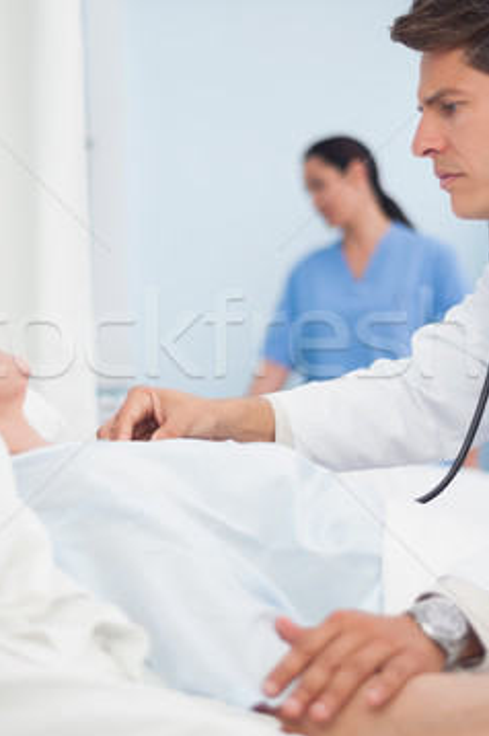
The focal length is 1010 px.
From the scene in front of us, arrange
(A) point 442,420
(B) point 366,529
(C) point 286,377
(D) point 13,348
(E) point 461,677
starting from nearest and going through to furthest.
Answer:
(E) point 461,677 < (B) point 366,529 < (A) point 442,420 < (D) point 13,348 < (C) point 286,377

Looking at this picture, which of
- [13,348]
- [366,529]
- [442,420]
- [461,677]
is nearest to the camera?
[461,677]

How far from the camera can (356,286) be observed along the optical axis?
1.85 m

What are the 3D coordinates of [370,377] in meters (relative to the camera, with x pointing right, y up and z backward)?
(0.17, -0.01, -1.35)

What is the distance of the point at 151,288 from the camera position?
7.74 feet

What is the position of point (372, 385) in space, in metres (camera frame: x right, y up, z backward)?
(0.17, -0.02, -1.33)

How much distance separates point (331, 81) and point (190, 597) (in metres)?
2.01

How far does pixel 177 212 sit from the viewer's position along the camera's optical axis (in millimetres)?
2530

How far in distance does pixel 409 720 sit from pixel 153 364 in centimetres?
105

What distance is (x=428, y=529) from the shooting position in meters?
1.05

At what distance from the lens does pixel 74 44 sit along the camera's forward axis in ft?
5.60

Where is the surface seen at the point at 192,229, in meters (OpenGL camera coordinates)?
(-0.13, 0.35, -2.51)

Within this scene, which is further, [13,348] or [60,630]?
[13,348]

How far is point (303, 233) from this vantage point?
2.55 m

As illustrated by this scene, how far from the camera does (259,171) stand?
101 inches

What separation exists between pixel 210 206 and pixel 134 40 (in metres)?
0.50

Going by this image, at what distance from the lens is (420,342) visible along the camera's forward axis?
1.35m

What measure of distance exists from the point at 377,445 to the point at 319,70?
155 centimetres

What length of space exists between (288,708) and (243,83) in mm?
2136

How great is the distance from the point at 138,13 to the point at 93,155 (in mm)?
413

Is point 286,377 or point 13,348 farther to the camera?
point 286,377

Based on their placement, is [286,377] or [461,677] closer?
[461,677]

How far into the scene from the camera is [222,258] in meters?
2.48
